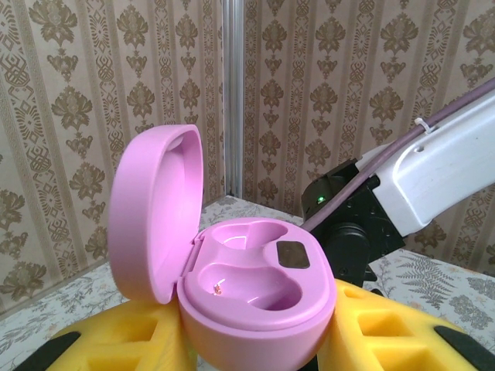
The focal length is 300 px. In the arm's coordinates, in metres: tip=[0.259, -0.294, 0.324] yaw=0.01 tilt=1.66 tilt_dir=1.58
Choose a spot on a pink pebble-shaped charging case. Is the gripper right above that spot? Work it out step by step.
Pink pebble-shaped charging case: at (255, 286)
Spot straight below the gripper: (255, 296)
Error right in the image ~ 0.000 m
Error up in the image ~ -0.011 m, after correcting for the viewing angle (in raw pixels, the point is above the landing spot)
Image right, in the arm's axes = (cos(yaw), sin(yaw)) = (cos(0.01), sin(0.01)) = (1.000, 0.010)
Image up, in the arm's axes = (-sin(yaw), cos(yaw)) = (-0.010, 1.000)
Move = error right * image right + error up * image up = 0.000 * (1.000, 0.010) + (-0.011) * (-0.010, 1.000) = (0.000, -0.011) m
Goal = tip + move = (0.259, -0.294) + (0.000, -0.011) = (0.259, -0.305) m
Distance to move = sqrt(0.000**2 + (-0.011)**2) = 0.011 m
Lined up (within 0.02 m)? 0.011 < 0.02, so yes
